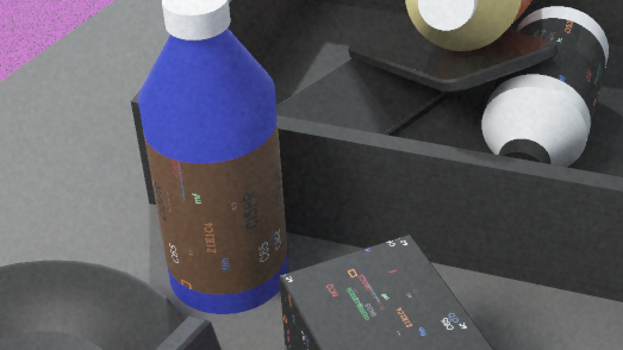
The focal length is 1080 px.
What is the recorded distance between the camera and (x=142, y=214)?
2.105 ft

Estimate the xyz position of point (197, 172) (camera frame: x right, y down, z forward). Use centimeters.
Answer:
(-5.4, -0.1, 51.4)

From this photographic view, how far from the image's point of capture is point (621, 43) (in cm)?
75.5

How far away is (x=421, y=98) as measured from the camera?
2.307 ft

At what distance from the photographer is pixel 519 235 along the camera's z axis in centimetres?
56.5

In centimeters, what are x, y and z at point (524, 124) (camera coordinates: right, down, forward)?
(12.1, -2.9, 60.9)

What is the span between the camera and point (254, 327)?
1.862 ft

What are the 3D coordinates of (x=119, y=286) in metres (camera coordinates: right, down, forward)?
(-0.101, 0.059, 0.573)

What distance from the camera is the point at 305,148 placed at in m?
0.58

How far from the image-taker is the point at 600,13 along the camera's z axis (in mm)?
746

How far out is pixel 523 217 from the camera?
1.828 ft

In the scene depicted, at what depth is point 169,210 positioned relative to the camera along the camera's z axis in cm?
54.0
